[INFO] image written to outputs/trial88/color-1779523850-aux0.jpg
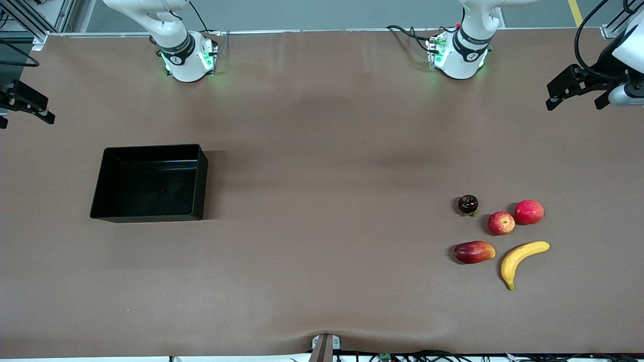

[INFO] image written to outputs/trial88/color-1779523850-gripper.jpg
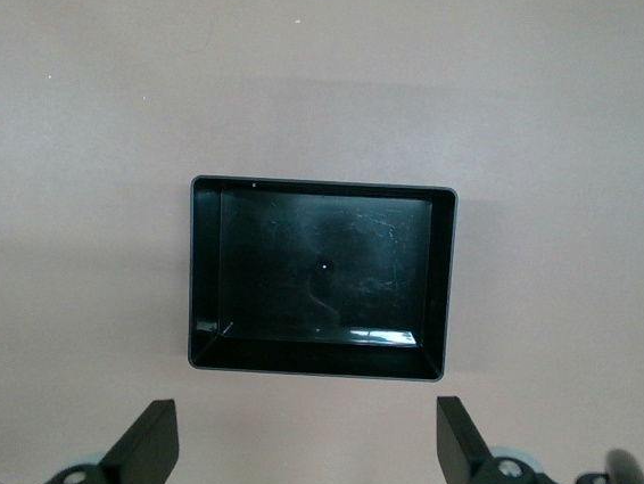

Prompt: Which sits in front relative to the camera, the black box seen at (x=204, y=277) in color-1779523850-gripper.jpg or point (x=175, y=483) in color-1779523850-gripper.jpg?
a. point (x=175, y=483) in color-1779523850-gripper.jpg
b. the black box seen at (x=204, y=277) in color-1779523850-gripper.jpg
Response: b. the black box seen at (x=204, y=277) in color-1779523850-gripper.jpg

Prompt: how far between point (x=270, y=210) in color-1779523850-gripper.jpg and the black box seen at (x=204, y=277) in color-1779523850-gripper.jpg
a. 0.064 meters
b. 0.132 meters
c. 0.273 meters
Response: b. 0.132 meters

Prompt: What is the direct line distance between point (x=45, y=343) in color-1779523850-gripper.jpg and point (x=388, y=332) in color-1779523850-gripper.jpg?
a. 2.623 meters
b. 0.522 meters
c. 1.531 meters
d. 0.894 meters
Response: b. 0.522 meters

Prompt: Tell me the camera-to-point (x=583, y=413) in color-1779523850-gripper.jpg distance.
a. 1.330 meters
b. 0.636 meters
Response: b. 0.636 meters

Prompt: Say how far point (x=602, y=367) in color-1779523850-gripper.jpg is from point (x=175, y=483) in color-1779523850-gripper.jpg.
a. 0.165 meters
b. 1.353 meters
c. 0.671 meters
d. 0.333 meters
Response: c. 0.671 meters

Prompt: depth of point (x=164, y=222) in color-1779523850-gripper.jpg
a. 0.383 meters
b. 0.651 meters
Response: b. 0.651 meters

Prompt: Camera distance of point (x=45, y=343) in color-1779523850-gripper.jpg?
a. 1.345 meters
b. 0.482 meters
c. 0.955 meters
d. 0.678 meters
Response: d. 0.678 meters

